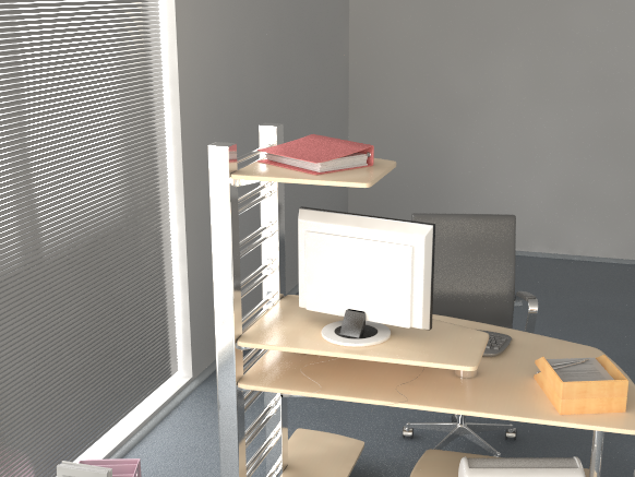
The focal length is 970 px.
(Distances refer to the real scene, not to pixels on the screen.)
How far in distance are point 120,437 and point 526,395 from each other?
2.08m

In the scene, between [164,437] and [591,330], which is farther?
[591,330]

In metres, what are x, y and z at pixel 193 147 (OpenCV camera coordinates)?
(-0.63, -0.46, 4.99)

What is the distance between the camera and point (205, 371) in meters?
5.31

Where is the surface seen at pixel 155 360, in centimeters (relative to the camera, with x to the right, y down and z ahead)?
(-81, 62, 489)

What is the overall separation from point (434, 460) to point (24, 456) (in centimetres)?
161

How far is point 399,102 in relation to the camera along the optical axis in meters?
7.63

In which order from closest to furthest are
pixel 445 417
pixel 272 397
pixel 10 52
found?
pixel 10 52
pixel 272 397
pixel 445 417

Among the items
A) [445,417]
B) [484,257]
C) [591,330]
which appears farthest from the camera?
[591,330]

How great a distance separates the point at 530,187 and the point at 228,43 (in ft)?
10.2

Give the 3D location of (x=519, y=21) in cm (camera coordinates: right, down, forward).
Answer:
(151, -161, 720)

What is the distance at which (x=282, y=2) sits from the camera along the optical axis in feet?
20.0

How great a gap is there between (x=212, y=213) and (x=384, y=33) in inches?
182

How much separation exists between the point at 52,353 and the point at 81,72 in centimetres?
115

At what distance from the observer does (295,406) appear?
4920mm

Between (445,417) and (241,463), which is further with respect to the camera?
(445,417)

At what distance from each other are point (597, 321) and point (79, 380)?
341 cm

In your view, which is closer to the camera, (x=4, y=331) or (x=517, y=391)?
(x=517, y=391)

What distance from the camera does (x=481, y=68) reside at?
737cm

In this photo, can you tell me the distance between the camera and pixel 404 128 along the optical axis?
767cm

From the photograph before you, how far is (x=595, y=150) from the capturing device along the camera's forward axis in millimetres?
7266

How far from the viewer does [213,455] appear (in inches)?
174

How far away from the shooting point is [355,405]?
4922mm
